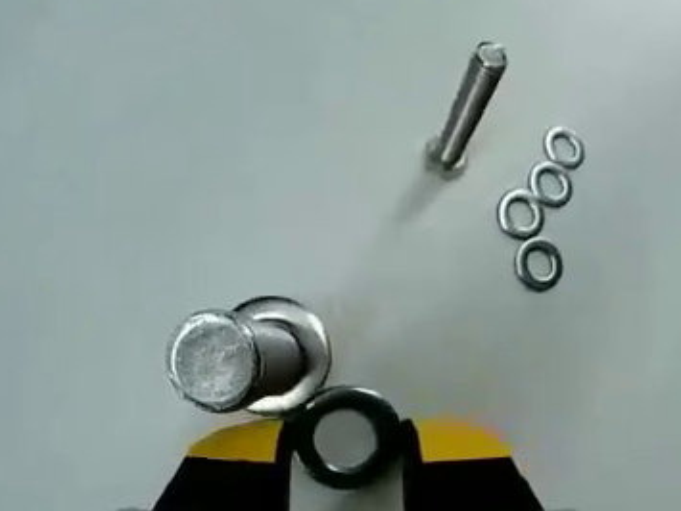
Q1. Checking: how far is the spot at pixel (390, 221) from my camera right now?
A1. 0.140 meters

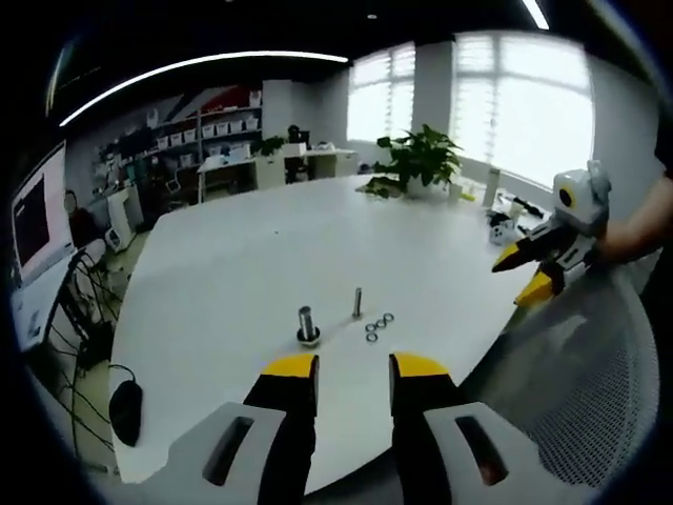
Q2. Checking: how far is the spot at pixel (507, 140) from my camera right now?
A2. 1.712 meters

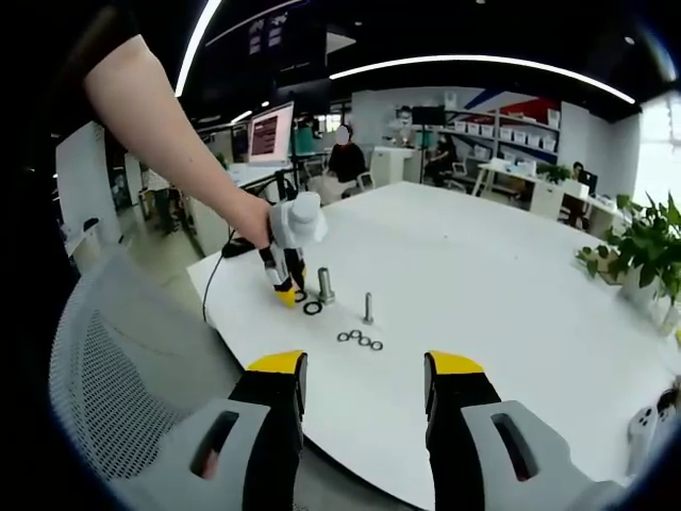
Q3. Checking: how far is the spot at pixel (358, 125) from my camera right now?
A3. 5.313 meters

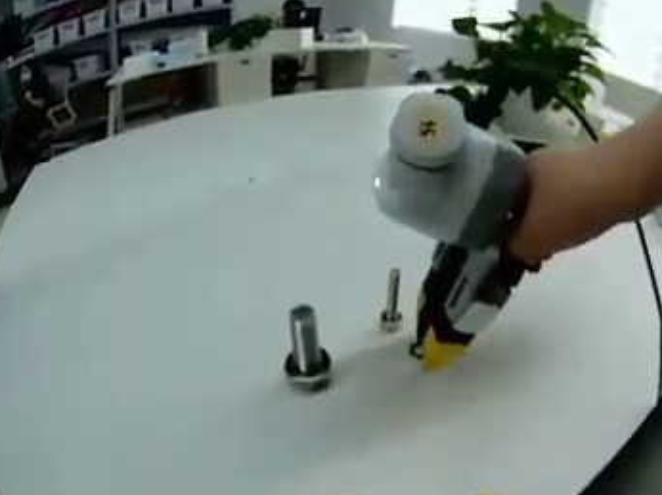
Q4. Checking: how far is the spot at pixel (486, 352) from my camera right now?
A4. 0.320 meters

